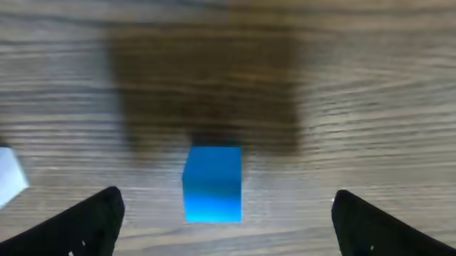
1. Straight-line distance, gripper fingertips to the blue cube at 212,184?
about 1.0 cm
